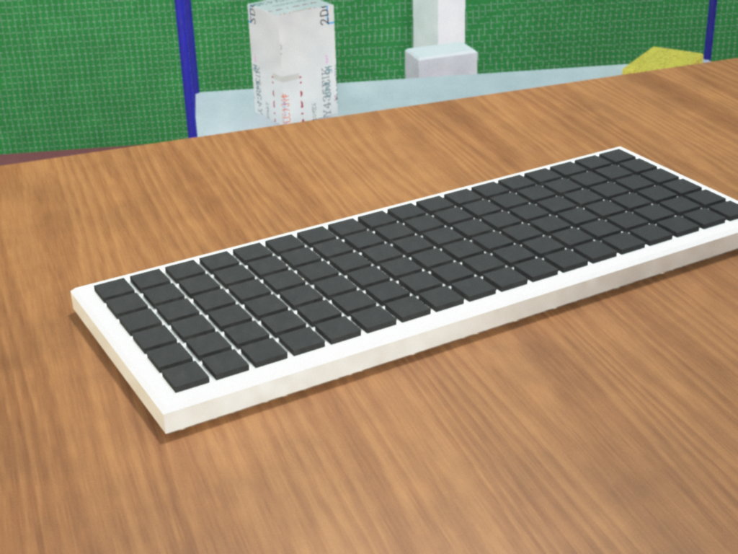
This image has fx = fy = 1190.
The keyboard @ column 396, row 281 lies at roughly 60.0 centimeters from the camera.
The range from the camera to the spot at pixel column 73, row 233 is 69.5 centimeters.
The photo places the spot at pixel column 306, row 417 at a depth of 52.0 centimeters.
The keyboard @ column 396, row 281 and the spot at pixel column 207, row 246 sit about 13.0 centimeters from each other.
From the viewpoint, the spot at pixel column 14, row 111 is farther than the spot at pixel column 673, row 265 by approximately 209.4 centimeters.
